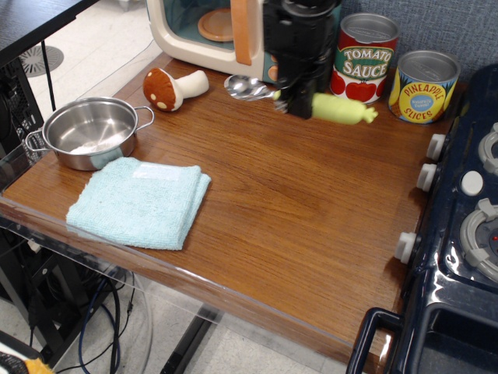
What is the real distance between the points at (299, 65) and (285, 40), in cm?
2.3
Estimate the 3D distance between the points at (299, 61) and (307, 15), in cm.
4.5
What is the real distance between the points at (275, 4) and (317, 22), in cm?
3.6
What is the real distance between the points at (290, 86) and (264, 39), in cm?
5.2
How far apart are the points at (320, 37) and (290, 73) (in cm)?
3.9
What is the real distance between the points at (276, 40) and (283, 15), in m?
0.026
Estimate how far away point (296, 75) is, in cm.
38.4
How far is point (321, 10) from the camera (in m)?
0.358
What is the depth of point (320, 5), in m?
0.352
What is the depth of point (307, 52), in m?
0.387
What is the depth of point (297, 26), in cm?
37.2
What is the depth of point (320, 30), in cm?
37.9
